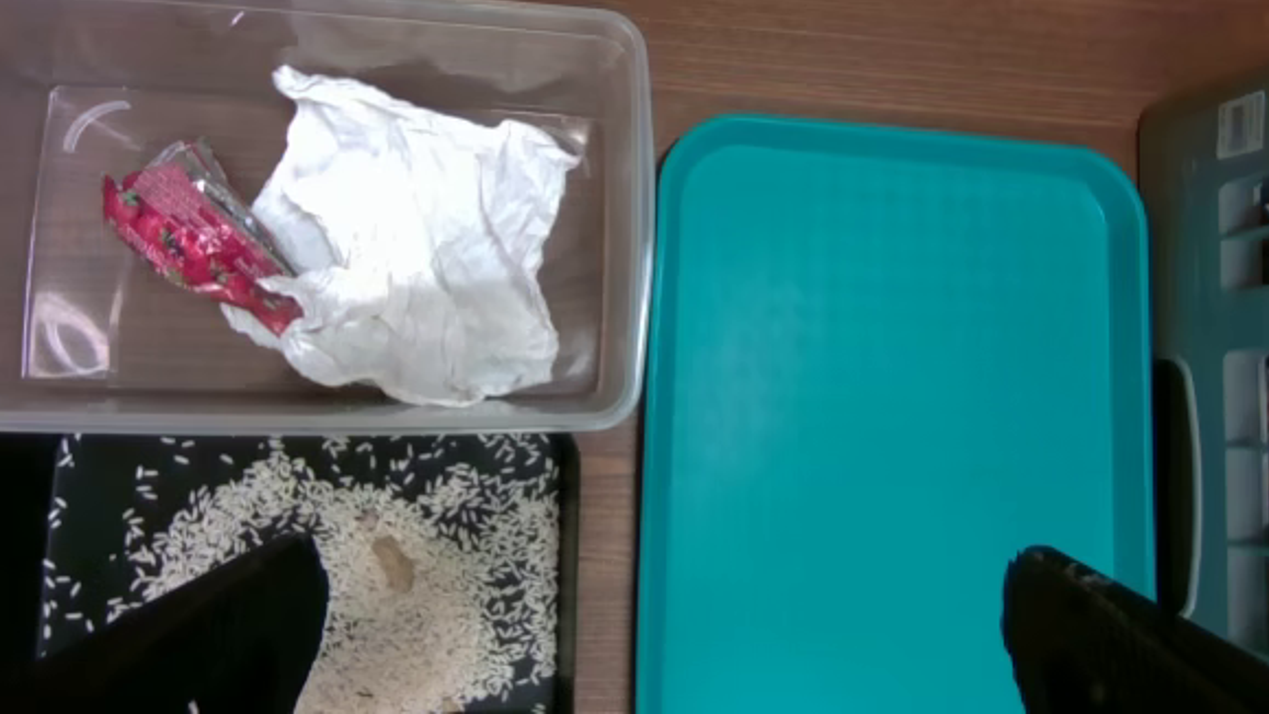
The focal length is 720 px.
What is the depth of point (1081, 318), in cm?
44.3
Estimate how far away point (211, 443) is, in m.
0.361
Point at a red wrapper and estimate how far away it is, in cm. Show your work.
Location: (172, 209)
Endpoints: (164, 275), (251, 216)
Span in pixels = sqrt((251 - 164)^2 + (275 - 216)^2) = 105 px
Real span ≈ 4.9 cm
Distance from the camera = focal length * real span / span in pixels = 720 * 4.9 / 105 = 33.6 cm
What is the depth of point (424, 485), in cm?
37.5
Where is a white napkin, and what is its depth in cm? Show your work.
Location: (406, 206)
Endpoints: (255, 214), (536, 274)
Span in pixels = sqrt((536 - 255)^2 + (274 - 214)^2) = 287 px
Real span ≈ 14.8 cm
Distance from the camera = focal length * real span / span in pixels = 720 * 14.8 / 287 = 37.1 cm
